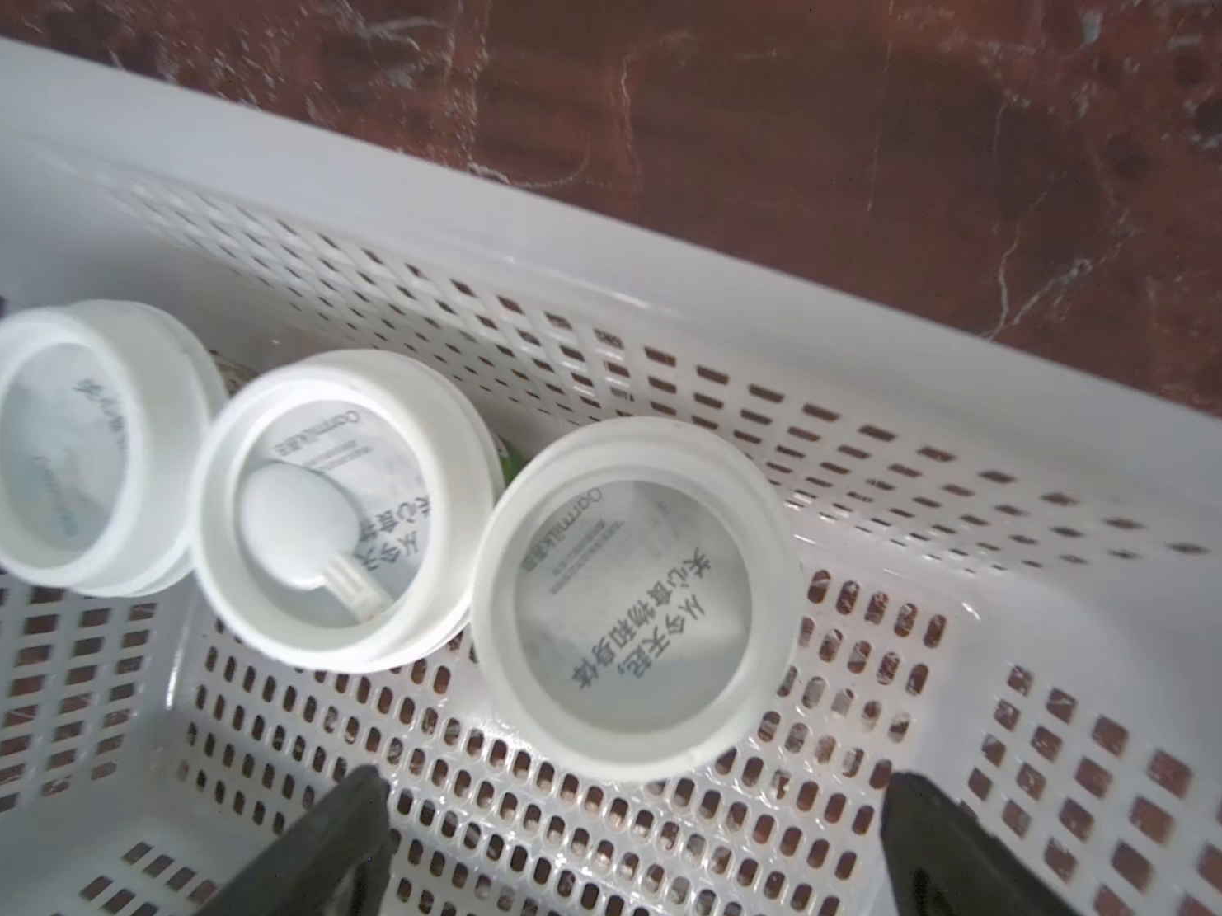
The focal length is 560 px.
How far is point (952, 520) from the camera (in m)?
0.13
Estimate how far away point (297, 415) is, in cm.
12.9
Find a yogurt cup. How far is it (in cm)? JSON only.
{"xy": [622, 601], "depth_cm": 12.2}
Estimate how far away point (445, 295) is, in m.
0.12
